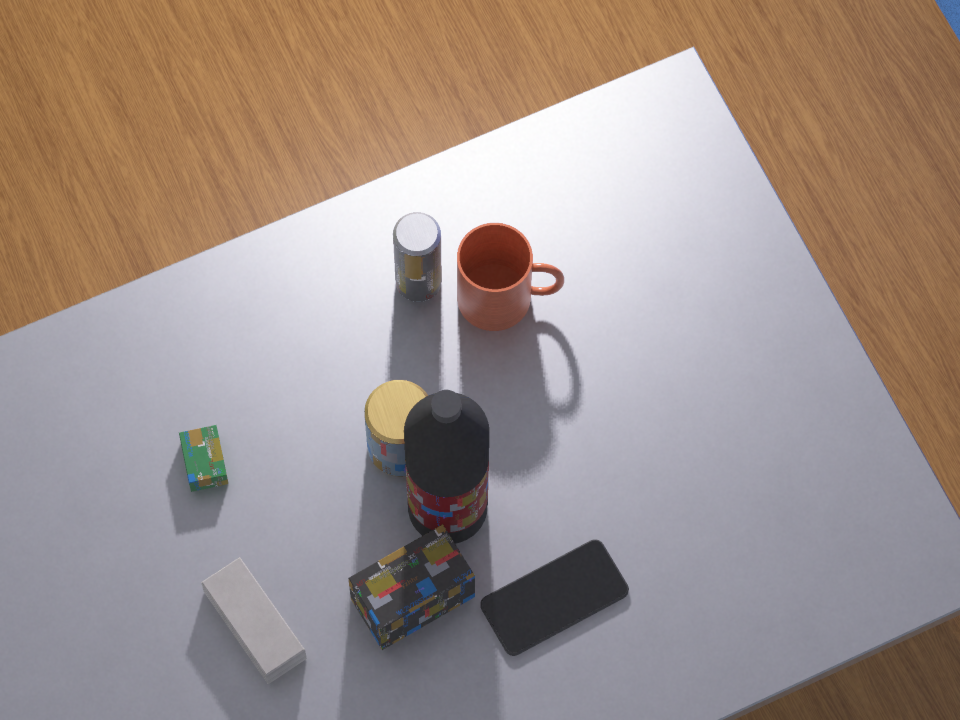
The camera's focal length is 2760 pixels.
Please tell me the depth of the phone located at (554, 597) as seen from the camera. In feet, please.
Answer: 9.8
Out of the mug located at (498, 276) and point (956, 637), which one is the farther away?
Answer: point (956, 637)
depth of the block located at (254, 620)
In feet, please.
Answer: 9.7
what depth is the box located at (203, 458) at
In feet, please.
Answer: 9.9
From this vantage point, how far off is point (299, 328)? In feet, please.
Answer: 10.2
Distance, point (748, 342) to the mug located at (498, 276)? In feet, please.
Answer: 1.0
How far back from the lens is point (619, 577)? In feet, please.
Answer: 9.9
